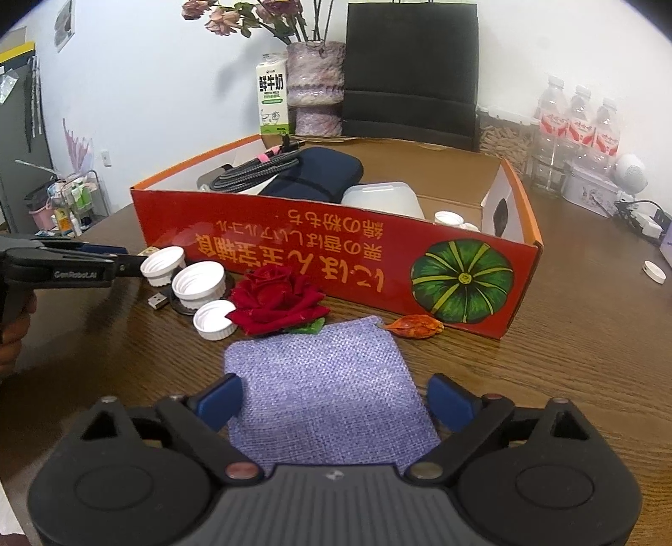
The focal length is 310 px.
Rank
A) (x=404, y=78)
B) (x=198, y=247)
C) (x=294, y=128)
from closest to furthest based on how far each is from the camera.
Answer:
(x=198, y=247) → (x=404, y=78) → (x=294, y=128)

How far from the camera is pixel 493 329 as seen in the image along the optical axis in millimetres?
179

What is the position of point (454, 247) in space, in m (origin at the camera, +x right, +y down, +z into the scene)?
(0.063, -0.014, 0.161)

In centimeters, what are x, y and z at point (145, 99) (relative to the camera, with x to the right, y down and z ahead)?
(-73.9, -70.7, 93.0)

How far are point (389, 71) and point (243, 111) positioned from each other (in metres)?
0.48

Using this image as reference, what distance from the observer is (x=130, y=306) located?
22.0cm

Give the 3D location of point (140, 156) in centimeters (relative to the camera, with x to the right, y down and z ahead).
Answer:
(-84.2, -53.0, 111.3)

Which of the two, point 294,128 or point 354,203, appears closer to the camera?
point 354,203

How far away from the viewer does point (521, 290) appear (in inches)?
6.26

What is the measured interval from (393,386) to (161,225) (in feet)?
0.76

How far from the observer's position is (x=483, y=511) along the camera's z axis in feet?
0.12

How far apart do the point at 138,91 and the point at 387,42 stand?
1041 mm

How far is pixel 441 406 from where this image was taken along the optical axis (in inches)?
4.58

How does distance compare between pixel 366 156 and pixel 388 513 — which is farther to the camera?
pixel 366 156

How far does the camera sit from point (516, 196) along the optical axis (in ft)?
0.71

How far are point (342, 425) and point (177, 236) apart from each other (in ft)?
0.69

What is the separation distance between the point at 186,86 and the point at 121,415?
1.11m

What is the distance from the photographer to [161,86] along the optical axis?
0.87 metres

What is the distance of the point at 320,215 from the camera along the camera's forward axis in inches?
7.20

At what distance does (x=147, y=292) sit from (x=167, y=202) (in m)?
0.08

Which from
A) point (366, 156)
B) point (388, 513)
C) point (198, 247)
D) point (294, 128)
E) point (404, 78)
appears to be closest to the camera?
point (388, 513)

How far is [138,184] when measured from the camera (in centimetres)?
25.2

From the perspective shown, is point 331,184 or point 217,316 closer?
point 217,316
